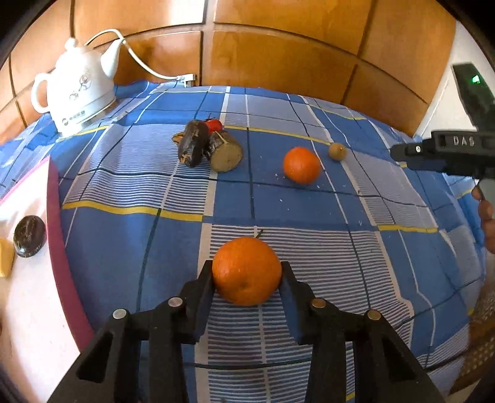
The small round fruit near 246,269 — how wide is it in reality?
0.037 metres
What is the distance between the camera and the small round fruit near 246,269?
0.092 metres
